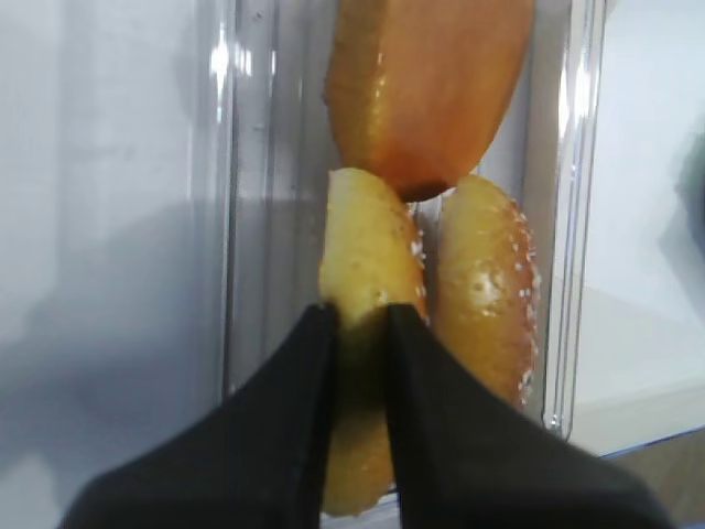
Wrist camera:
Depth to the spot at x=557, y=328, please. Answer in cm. 26.0 centimeters.
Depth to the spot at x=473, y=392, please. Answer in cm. 8.0 centimeters.
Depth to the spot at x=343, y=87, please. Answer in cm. 15.5 centimeters.
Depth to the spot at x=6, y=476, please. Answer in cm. 16.1 centimeters.
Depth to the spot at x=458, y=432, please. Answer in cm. 6.8 centimeters.
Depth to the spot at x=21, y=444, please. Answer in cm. 16.2 centimeters.
